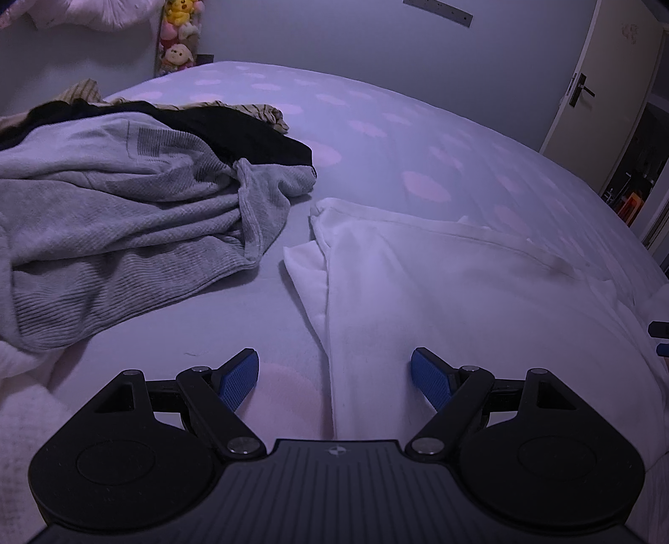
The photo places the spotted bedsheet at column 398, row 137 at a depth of 52.2 centimetres.
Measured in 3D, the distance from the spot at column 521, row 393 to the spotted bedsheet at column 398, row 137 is 53.1 centimetres.
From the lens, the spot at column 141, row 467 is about 4.5 centimetres away.
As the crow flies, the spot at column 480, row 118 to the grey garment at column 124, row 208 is 200.6 centimetres.
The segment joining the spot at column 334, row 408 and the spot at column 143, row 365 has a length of 10.5 centimetres.
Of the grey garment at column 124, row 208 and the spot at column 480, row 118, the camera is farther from the spot at column 480, row 118.
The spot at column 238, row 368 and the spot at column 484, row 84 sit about 204.2 centimetres from each other.
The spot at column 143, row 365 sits 14.2 centimetres from the camera.
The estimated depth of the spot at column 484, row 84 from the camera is 149.1 centimetres.
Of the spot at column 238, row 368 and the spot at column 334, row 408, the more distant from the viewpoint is the spot at column 334, row 408.
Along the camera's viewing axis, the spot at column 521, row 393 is 7.6 centimetres out.
